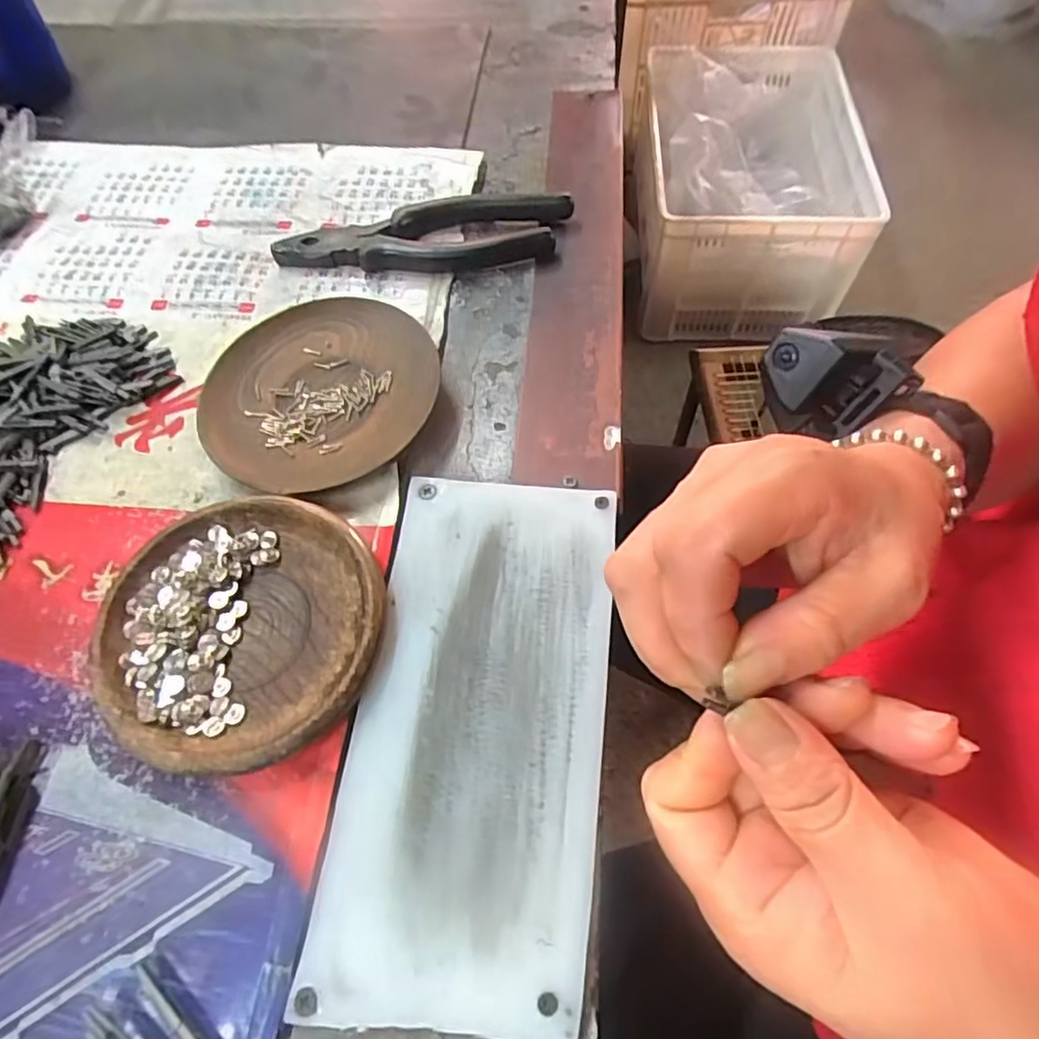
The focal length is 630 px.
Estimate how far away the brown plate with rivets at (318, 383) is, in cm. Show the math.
Edge pixels: (198, 397), (437, 395)
True size parallel to the image plane ≈ 11.9 cm
Apparent size = √((437 − 198)² + (397 − 395)²) = 239 px
Depth = focal length × true size / apparent size = 630 × 11.9 / 239 = 31.4 cm
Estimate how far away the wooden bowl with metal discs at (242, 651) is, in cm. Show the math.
Edge pixels: (93, 635), (382, 635)
True size parallel to the image plane ≈ 11.8 cm
Apparent size = 382 − 93 = 289 px
Depth = focal length × true size / apparent size = 630 × 11.8 / 289 = 25.7 cm
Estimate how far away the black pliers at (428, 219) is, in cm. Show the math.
Edge pixels: (271, 253), (571, 217)
True size parallel to the image plane ≈ 17.4 cm
Apparent size = √((571 − 271)² + (253 − 217)²) = 302 px
Depth = focal length × true size / apparent size = 630 × 17.4 / 302 = 36.3 cm
